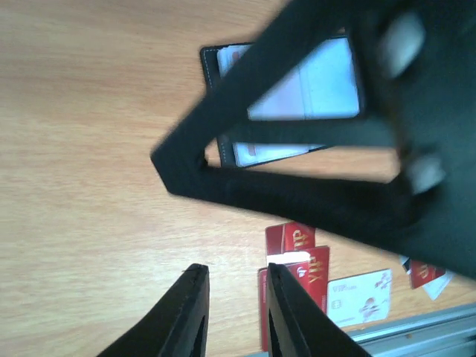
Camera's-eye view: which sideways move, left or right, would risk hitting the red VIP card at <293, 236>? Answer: Right
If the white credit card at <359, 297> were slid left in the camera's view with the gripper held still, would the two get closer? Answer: Yes
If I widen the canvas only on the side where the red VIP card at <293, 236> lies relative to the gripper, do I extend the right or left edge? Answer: Right
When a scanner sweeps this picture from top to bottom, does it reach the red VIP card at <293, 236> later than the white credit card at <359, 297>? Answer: No
